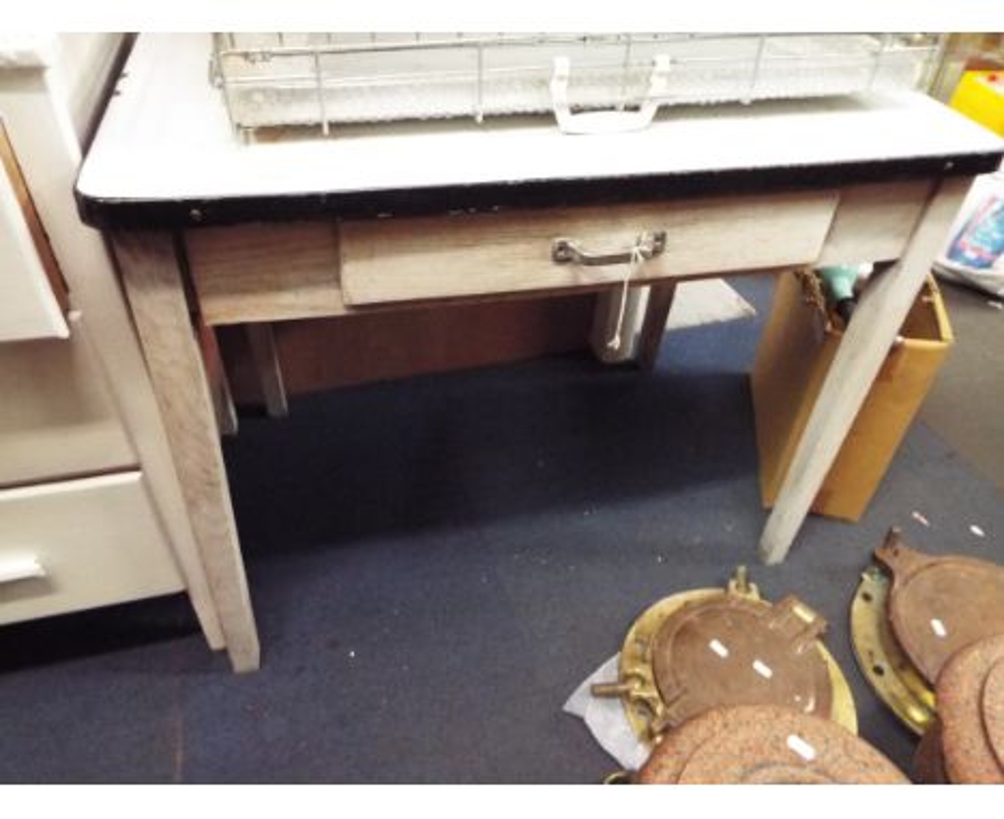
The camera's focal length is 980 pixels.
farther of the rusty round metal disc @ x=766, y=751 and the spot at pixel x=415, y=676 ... the spot at pixel x=415, y=676
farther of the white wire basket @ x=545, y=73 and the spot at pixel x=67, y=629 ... the spot at pixel x=67, y=629
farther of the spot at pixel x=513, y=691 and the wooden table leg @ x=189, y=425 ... the spot at pixel x=513, y=691
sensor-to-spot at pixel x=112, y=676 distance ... 154 cm
